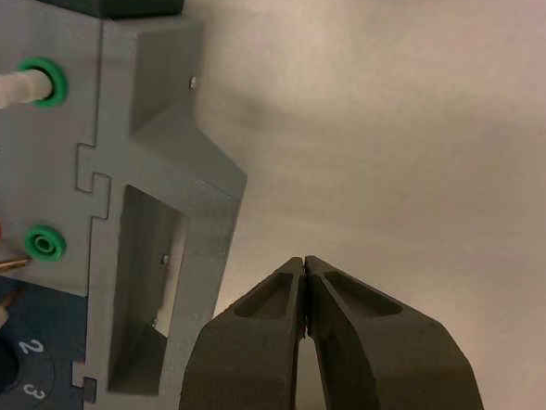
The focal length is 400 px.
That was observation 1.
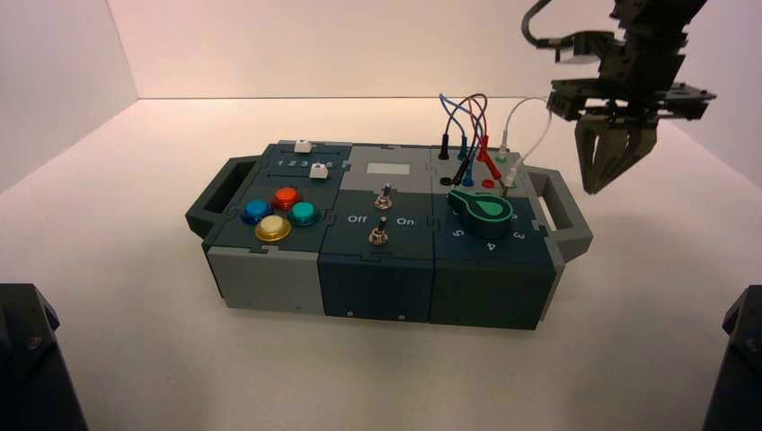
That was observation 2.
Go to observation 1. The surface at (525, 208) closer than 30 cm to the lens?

yes

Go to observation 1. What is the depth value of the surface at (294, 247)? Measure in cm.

approximately 23.1 cm

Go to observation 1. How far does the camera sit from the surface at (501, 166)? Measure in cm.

approximately 19.7 cm

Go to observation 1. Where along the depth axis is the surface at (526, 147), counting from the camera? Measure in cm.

approximately 19.2 cm

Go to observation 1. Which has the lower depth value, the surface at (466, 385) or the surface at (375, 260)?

the surface at (466, 385)

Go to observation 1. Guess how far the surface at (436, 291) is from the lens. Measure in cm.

approximately 23.5 cm

